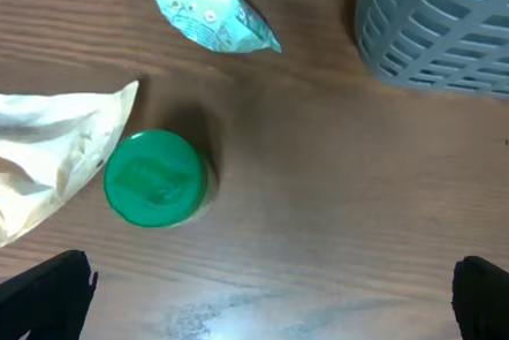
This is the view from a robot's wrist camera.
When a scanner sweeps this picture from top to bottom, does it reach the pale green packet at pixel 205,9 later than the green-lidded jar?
No
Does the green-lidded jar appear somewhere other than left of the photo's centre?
No
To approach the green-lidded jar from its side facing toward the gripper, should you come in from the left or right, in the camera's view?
Right
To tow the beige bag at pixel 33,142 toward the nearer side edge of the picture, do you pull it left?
Yes
